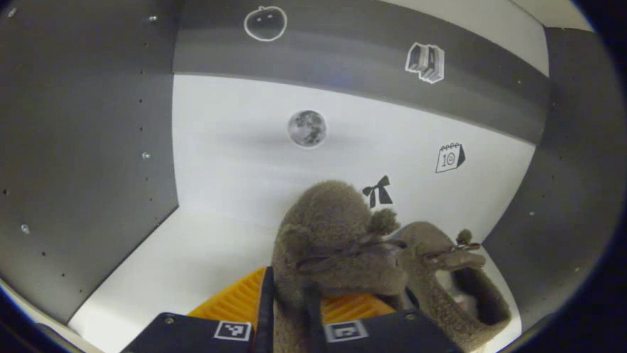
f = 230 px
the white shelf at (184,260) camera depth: 21.8 cm
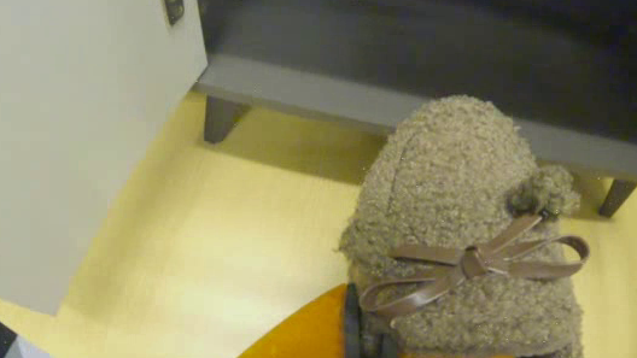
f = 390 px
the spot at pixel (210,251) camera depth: 25.9 cm
